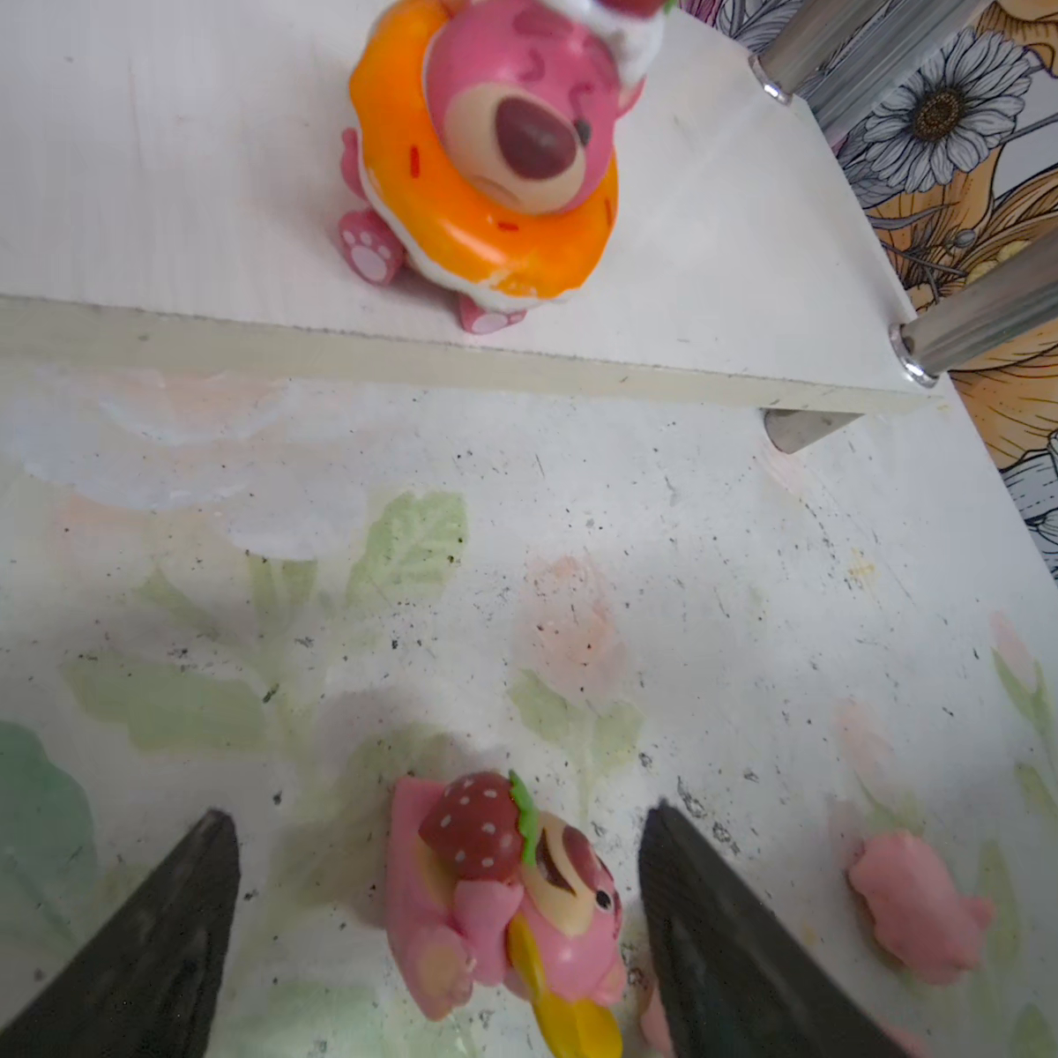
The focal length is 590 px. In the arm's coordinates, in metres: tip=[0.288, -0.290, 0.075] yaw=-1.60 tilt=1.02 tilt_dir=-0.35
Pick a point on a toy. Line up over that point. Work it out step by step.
Toy: pixel (503, 894)
Going straight down, the gripper lands at: (318, 848)
Error right in the image ~ 0.027 m
Error up in the image ~ -0.008 m
Image right, in the arm's axes = (cos(yaw), sin(yaw)) = (cos(-1.60), sin(-1.60)) = (-0.029, -1.000)
Image up, in the arm's axes = (-sin(yaw), cos(yaw)) = (1.000, -0.029)
Move = error right * image right + error up * image up = 0.027 * (-0.029, -1.000) + (-0.008) * (1.000, -0.029) = (-0.009, -0.027) m
New position = tip + move = (0.288, -0.290) + (-0.009, -0.027) = (0.279, -0.317) m
Length of the move = sqrt((-0.009)**2 + (-0.027)**2) = 0.028 m
Lined up already (within 0.02 m)? 0.028 >= 0.02, so no
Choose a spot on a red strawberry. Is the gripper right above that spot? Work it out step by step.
Red strawberry: pixel (468, 828)
Going straight down, the gripper lands at: (318, 848)
Error right in the image ~ 0.020 m
Error up in the image ~ 0.004 m
Image right, in the arm's axes = (cos(yaw), sin(yaw)) = (cos(-1.60), sin(-1.60)) = (-0.029, -1.000)
Image up, in the arm's axes = (-sin(yaw), cos(yaw)) = (1.000, -0.029)
Move = error right * image right + error up * image up = 0.020 * (-0.029, -1.000) + 0.004 * (1.000, -0.029) = (0.003, -0.020) m
New position = tip + move = (0.288, -0.290) + (0.003, -0.020) = (0.291, -0.310) m
Length of the move = sqrt(0.003**2 + (-0.020)**2) = 0.02022 m
Lined up (within 0.02 m)? 0.02022 >= 0.02, so no
